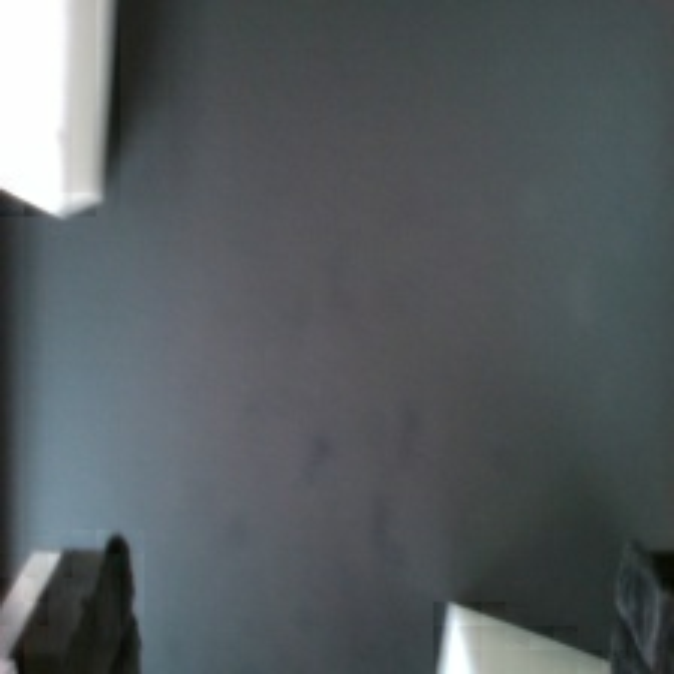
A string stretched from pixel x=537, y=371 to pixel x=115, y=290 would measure 210 millimetres.
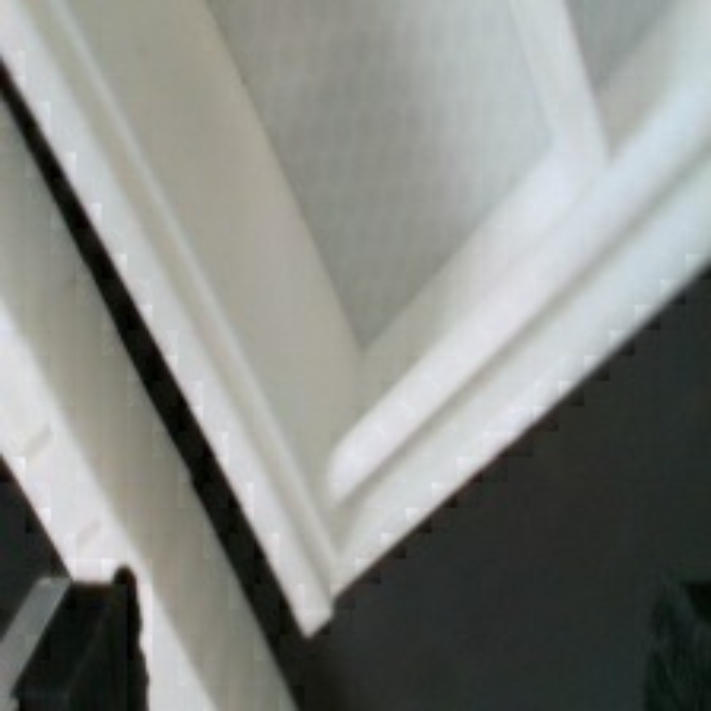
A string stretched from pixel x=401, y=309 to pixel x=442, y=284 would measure 14 millimetres.
